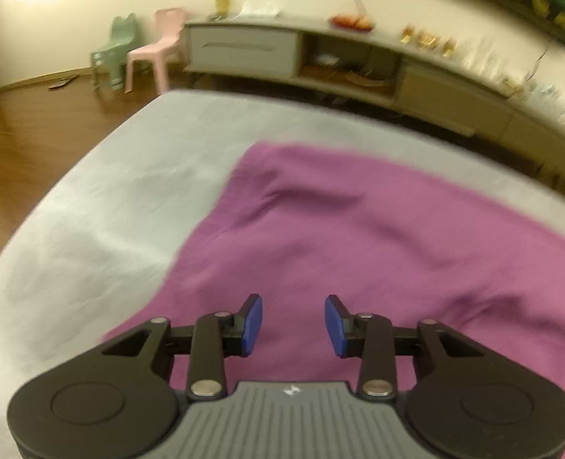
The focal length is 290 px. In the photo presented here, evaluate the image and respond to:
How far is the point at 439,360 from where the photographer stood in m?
0.066

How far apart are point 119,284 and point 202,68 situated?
1546 millimetres

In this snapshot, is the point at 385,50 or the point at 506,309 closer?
the point at 506,309

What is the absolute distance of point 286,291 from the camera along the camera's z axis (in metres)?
0.214

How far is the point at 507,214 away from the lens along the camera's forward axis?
31.4 centimetres

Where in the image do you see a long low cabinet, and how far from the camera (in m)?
[368, 70], 1.334 m

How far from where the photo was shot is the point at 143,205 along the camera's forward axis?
308 millimetres

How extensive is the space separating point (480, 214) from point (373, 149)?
0.592 ft

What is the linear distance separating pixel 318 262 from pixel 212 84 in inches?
67.22

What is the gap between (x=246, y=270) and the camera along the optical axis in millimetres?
222

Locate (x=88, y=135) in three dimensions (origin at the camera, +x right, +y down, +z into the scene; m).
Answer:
(-1.110, -0.538, 1.309)

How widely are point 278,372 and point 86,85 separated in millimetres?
2721

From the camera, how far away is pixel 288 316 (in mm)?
201

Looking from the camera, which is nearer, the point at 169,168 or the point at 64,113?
the point at 169,168

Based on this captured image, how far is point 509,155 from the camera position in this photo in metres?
1.233

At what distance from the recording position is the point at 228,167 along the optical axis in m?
0.354

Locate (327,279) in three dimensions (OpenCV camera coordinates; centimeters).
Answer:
(3.5, 3.9, 22.2)

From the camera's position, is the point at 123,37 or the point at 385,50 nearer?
the point at 385,50
